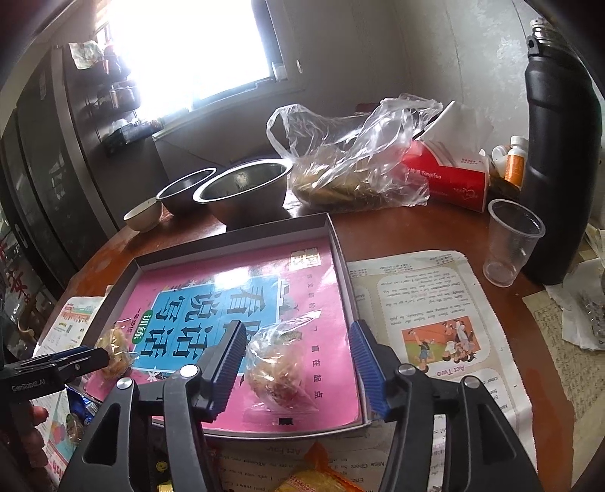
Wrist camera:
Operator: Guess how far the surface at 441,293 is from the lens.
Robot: Somewhere near 18.9cm.
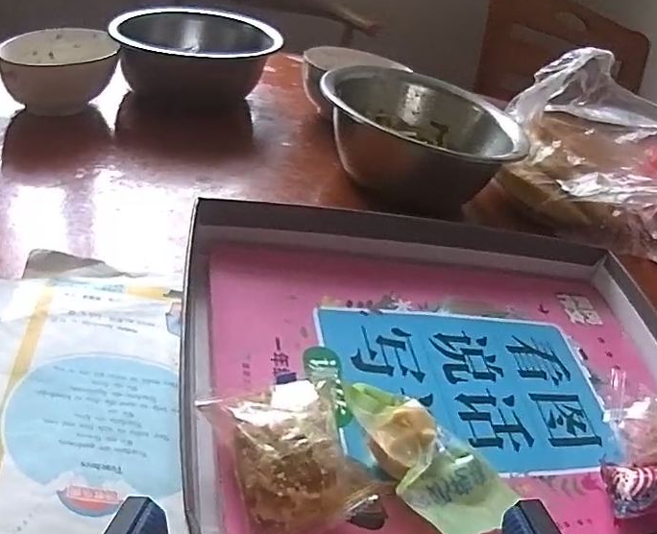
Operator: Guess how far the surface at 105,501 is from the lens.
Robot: Somewhere near 21.8cm.
